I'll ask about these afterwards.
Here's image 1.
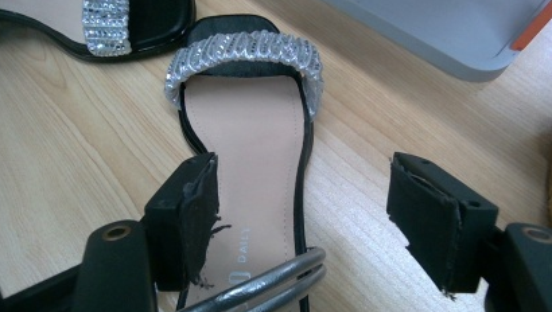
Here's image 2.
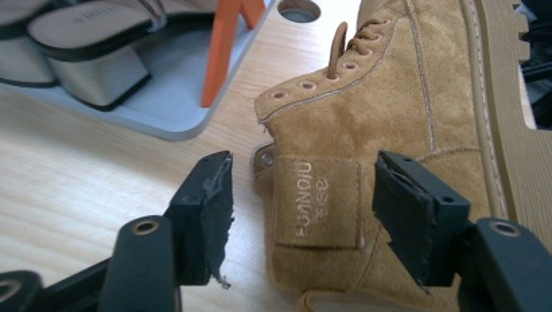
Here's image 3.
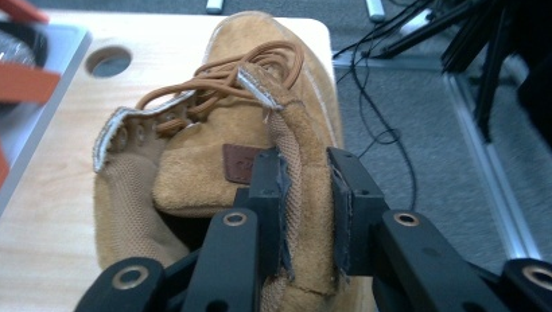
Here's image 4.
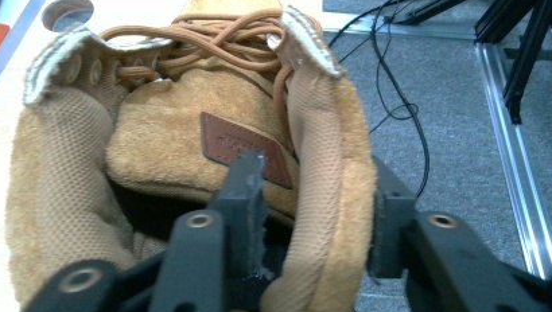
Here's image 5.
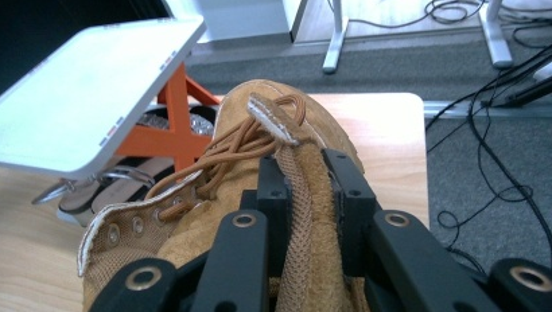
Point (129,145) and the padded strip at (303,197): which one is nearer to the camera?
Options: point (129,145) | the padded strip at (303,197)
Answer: the padded strip at (303,197)
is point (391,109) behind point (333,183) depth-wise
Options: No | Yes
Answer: Yes
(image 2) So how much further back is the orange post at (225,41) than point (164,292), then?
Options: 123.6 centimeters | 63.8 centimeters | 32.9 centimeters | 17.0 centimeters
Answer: 17.0 centimeters
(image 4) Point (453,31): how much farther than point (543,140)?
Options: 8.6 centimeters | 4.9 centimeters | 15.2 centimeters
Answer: 15.2 centimeters
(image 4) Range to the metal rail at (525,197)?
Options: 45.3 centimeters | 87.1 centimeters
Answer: 87.1 centimeters
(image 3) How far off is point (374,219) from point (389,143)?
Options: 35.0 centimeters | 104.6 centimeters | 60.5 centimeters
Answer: 104.6 centimeters
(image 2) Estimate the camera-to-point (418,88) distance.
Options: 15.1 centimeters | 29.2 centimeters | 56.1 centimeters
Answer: 15.1 centimeters
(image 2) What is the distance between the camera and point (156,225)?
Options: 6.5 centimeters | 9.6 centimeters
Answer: 6.5 centimeters
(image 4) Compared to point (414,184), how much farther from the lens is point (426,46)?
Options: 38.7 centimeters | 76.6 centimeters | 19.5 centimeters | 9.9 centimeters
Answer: 19.5 centimeters
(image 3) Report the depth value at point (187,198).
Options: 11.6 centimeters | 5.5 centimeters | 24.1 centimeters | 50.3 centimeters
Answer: 11.6 centimeters
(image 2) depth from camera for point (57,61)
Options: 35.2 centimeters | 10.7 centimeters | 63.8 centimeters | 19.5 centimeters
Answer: 19.5 centimeters
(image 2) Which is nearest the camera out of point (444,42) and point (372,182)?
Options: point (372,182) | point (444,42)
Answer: point (372,182)
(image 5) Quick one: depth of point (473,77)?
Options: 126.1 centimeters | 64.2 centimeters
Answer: 126.1 centimeters
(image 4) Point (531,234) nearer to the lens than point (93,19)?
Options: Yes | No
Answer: No
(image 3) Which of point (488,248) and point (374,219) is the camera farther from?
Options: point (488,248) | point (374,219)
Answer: point (488,248)
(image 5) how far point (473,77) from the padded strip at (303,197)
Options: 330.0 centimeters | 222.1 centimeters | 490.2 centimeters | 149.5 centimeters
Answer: 149.5 centimeters
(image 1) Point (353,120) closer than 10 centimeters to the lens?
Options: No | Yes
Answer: No
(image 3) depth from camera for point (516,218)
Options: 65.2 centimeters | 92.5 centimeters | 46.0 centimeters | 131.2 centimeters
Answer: 92.5 centimeters
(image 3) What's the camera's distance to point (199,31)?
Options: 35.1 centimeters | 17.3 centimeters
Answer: 35.1 centimeters
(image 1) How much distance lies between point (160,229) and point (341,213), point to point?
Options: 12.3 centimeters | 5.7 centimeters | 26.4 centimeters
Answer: 12.3 centimeters
